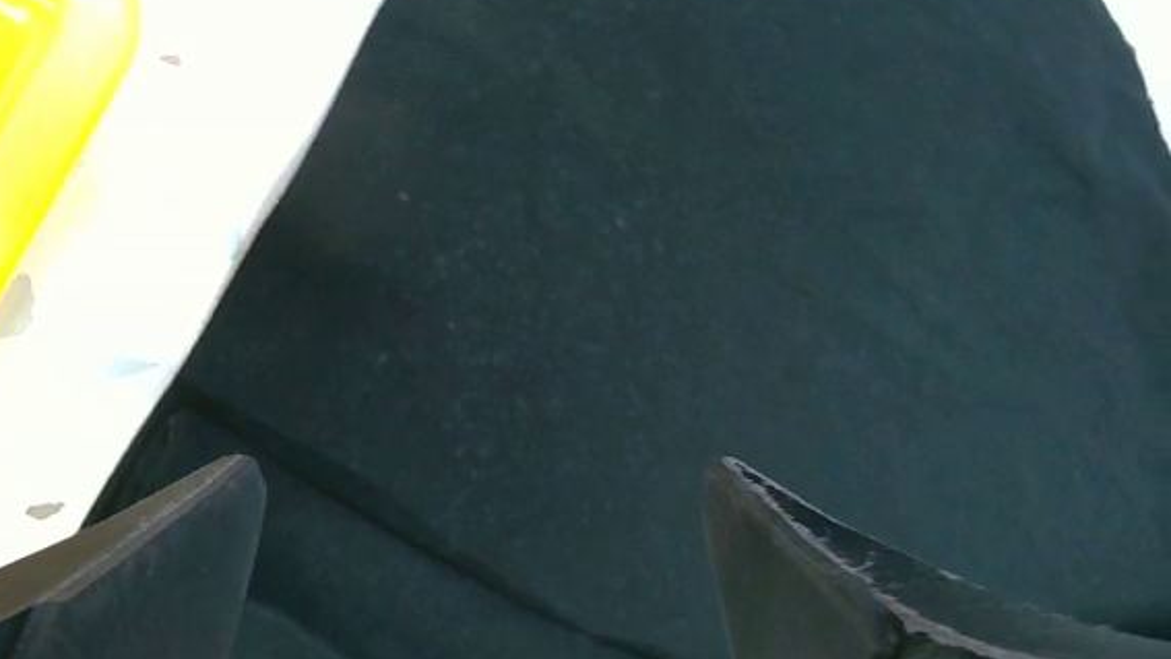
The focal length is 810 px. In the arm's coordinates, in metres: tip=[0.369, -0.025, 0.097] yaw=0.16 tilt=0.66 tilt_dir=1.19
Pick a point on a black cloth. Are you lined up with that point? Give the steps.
Black cloth: pixel (750, 147)
Spot straight below the gripper: (378, 346)
Gap right in the image ≈ 0.118 m
Gap up in the image ≈ 0.052 m
Image right, in the arm's axes = (cos(yaw), sin(yaw)) = (cos(0.16), sin(0.16)) = (0.987, 0.159)
Image up, in the arm's axes = (-sin(yaw), cos(yaw)) = (-0.159, 0.987)
Move = gap right * image right + gap up * image up = 0.118 * (0.987, 0.159) + 0.052 * (-0.159, 0.987) = (0.108, 0.070) m
Goal = tip + move = (0.369, -0.025) + (0.108, 0.070) = (0.477, 0.045) m
Distance to move = sqrt(0.108^2 + 0.070^2) = 0.129 m
Lined up (within 0.02 m)? 0.129 >= 0.02, so no
